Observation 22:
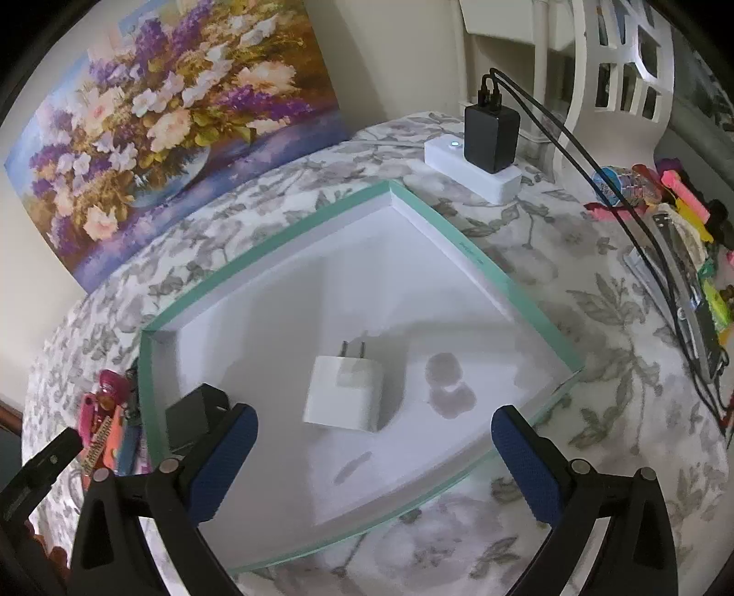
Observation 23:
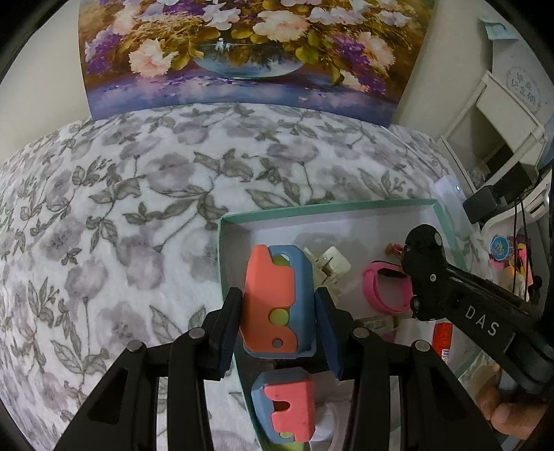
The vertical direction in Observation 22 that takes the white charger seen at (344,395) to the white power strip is up.
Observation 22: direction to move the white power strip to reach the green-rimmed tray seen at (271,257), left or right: left
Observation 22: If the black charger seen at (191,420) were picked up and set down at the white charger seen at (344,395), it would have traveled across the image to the right.
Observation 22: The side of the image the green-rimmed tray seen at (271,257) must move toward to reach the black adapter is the right.
